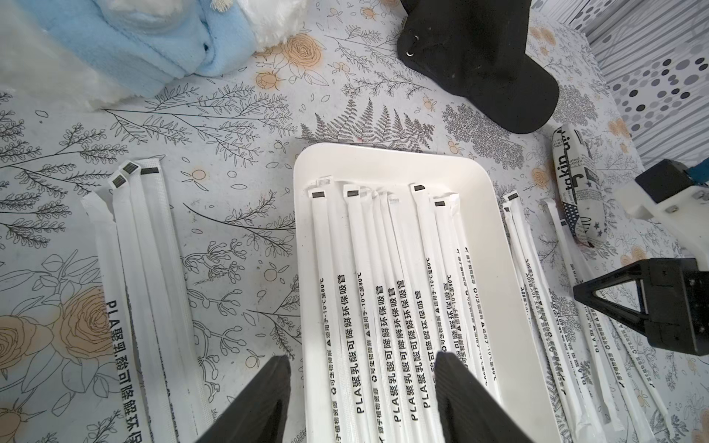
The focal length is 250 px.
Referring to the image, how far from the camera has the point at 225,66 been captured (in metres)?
0.193

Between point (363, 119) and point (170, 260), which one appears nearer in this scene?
point (170, 260)

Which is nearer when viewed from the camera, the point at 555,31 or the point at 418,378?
the point at 418,378

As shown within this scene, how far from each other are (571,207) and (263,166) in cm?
35.9

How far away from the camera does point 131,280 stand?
15.6 centimetres

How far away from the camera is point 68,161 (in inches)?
6.43

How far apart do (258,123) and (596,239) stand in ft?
1.296

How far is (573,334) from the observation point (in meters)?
0.278

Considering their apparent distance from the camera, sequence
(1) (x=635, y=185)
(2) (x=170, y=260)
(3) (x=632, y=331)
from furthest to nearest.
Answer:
(3) (x=632, y=331)
(1) (x=635, y=185)
(2) (x=170, y=260)

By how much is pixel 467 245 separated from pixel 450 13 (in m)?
0.242

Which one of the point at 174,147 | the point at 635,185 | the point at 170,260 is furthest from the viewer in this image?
the point at 635,185

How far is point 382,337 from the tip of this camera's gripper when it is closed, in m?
0.105

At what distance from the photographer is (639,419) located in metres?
0.275

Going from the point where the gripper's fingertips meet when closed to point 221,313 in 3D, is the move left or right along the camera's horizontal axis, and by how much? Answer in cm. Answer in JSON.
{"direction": "left", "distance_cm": 9.3}

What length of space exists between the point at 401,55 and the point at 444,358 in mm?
317

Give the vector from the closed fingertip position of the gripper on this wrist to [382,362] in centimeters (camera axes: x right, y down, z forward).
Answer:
(1.7, 4.8, 9.3)

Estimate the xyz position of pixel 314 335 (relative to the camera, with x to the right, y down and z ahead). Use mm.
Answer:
(-32, 77, 182)

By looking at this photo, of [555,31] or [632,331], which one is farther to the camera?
[555,31]

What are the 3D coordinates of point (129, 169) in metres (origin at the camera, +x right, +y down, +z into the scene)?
(-0.153, -0.034, 0.167)

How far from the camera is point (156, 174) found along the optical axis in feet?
0.572

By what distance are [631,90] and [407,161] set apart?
62.6 centimetres

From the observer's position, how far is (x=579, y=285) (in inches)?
11.12

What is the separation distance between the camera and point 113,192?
166 millimetres

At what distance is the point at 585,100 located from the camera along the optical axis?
45.1cm

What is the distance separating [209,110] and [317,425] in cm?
23.6

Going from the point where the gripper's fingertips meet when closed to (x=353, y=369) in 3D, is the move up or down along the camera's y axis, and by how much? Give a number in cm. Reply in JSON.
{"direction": "down", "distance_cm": 4.9}

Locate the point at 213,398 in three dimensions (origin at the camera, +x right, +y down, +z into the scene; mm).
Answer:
(-90, 102, 155)
